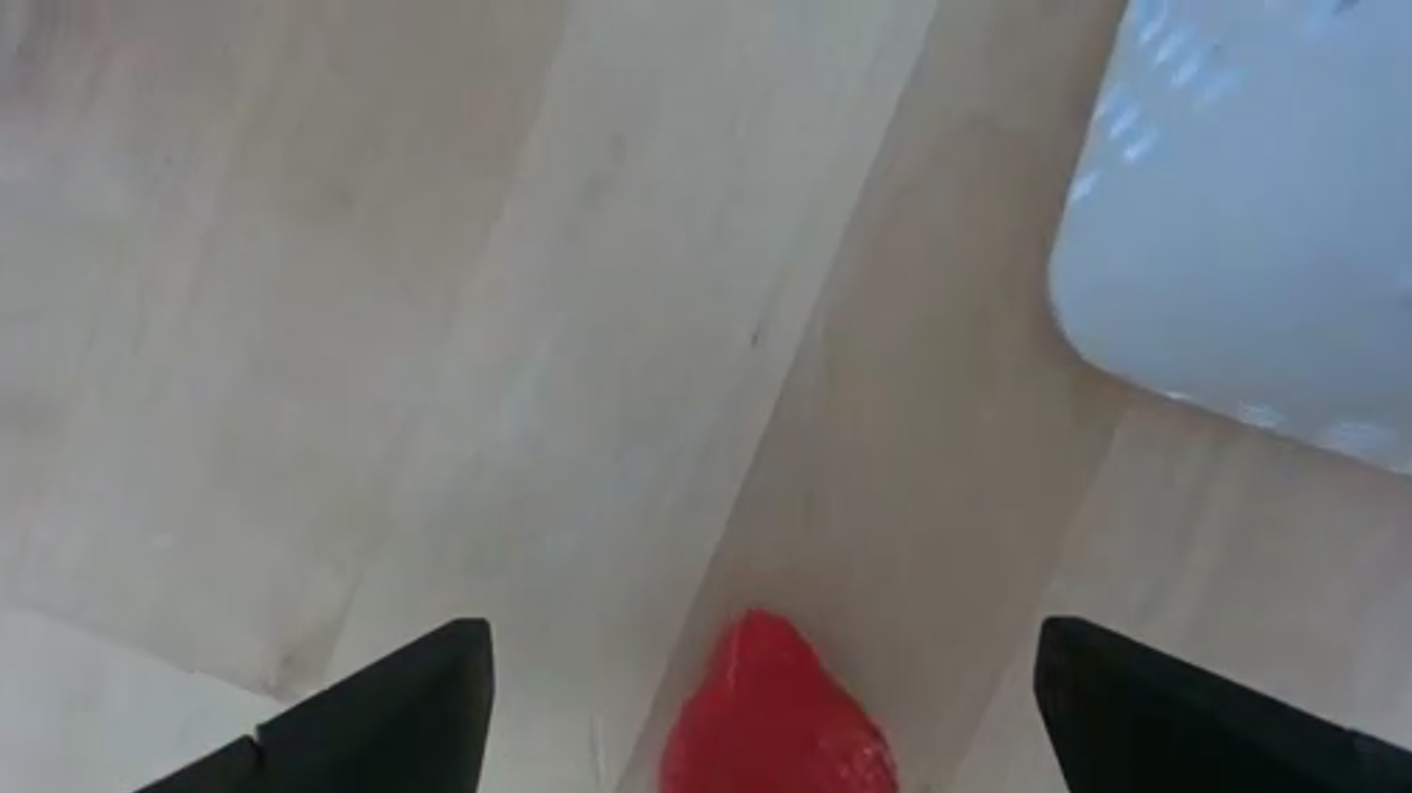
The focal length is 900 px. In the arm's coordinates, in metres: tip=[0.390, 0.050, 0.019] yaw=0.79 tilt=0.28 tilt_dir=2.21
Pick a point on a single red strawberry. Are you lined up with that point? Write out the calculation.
Single red strawberry: pixel (772, 738)
Where the gripper would land: (764, 642)
Gap right in the picture ~ -0.001 m
Gap up in the picture ~ -0.011 m
Picture right, in the arm's axes = (cos(yaw), sin(yaw)) = (cos(0.79), sin(0.79)) = (0.704, 0.710)
Picture up, in the arm's axes = (-sin(yaw), cos(yaw)) = (-0.710, 0.704)
Move = gap right * picture right + gap up * picture up = -0.001 * (0.704, 0.710) + (-0.011) * (-0.710, 0.704) = (0.007, -0.008) m
Target = tip + move = (0.390, 0.050) + (0.007, -0.008) = (0.397, 0.042) m
Distance to move = sqrt(0.007**2 + (-0.008)**2) = 0.011 m
Lined up (within 0.02 m)? 0.011 < 0.02, so yes
